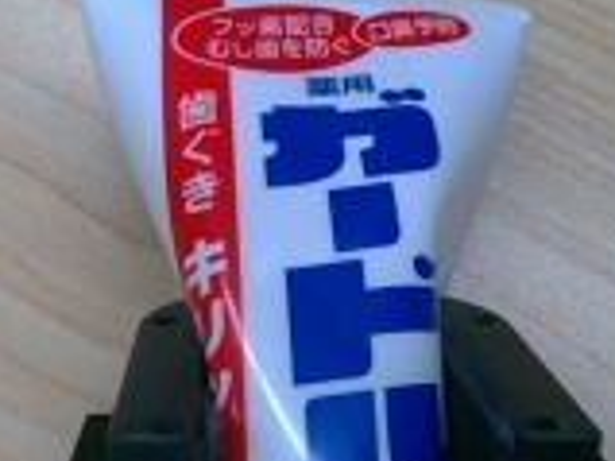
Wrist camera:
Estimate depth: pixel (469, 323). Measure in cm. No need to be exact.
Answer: 9 cm
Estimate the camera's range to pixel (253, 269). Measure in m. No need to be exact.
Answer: 0.08 m
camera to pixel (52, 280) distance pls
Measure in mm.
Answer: 122 mm
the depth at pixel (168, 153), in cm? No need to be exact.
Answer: 9 cm
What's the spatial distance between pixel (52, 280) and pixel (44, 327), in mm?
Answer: 7 mm
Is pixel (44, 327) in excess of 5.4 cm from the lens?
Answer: yes
